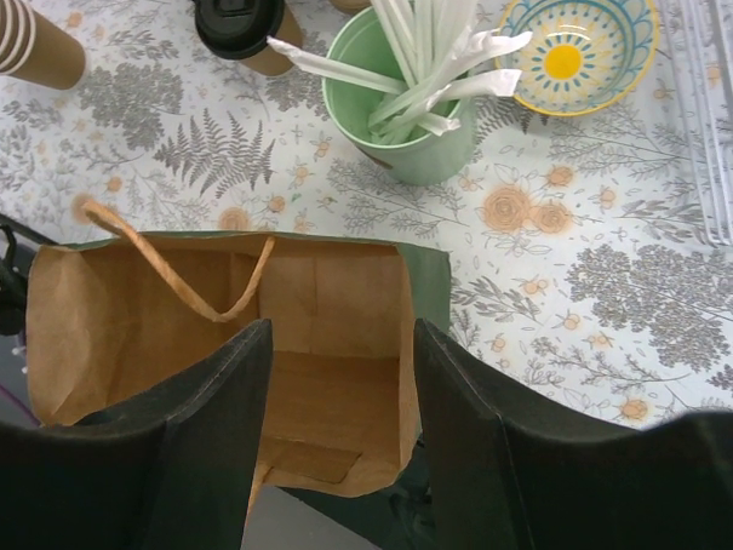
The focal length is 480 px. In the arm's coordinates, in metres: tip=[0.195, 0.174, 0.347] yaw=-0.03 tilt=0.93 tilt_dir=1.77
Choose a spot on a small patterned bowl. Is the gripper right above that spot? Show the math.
Small patterned bowl: at (594, 22)
Spot straight below the gripper: (446, 295)
Offset right in the picture ≈ 0.132 m
Offset up in the picture ≈ 0.241 m
Picture right, in the arm's axes = (cos(yaw), sin(yaw)) = (cos(-0.03), sin(-0.03)) = (1.000, -0.030)
Picture up, in the arm's axes = (-sin(yaw), cos(yaw)) = (0.030, 1.000)
Move = offset right × picture right + offset up × picture up = 0.132 × (1.000, -0.030) + 0.241 × (0.030, 1.000) = (0.139, 0.237) m
Goal = tip + move = (0.195, 0.174) + (0.139, 0.237) = (0.334, 0.411) m
Length of the move = √(0.139² + 0.237²) = 0.275 m
Lined up (within 0.02 m)? 0.275 ≥ 0.02, so no
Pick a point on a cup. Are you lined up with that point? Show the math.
Cup: at (427, 160)
Spot straight below the gripper: (446, 295)
Offset right in the picture ≈ -0.004 m
Offset up in the picture ≈ 0.109 m
Picture right, in the arm's axes = (cos(yaw), sin(yaw)) = (cos(-0.03), sin(-0.03)) = (1.000, -0.030)
Picture up, in the arm's axes = (-sin(yaw), cos(yaw)) = (0.030, 1.000)
Move = offset right × picture right + offset up × picture up = -0.004 × (1.000, -0.030) + 0.109 × (0.030, 1.000) = (-0.001, 0.109) m
Goal = tip + move = (0.195, 0.174) + (-0.001, 0.109) = (0.194, 0.283) m
Length of the move = √((-0.001)² + 0.109²) = 0.109 m
Lined up (within 0.02 m)? 0.109 ≥ 0.02, so no
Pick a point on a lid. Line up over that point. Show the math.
Lid: at (241, 6)
Spot straight below the gripper: (446, 295)
Offset right in the picture ≈ -0.165 m
Offset up in the picture ≈ 0.255 m
Picture right, in the arm's axes = (cos(yaw), sin(yaw)) = (cos(-0.03), sin(-0.03)) = (1.000, -0.030)
Picture up, in the arm's axes = (-sin(yaw), cos(yaw)) = (0.030, 1.000)
Move = offset right × picture right + offset up × picture up = -0.165 × (1.000, -0.030) + 0.255 × (0.030, 1.000) = (-0.157, 0.260) m
Goal = tip + move = (0.195, 0.174) + (-0.157, 0.260) = (0.038, 0.434) m
Length of the move = √((-0.157)² + 0.260²) = 0.304 m
Lined up before the move (within 0.02 m)? 0.304 ≥ 0.02, so no
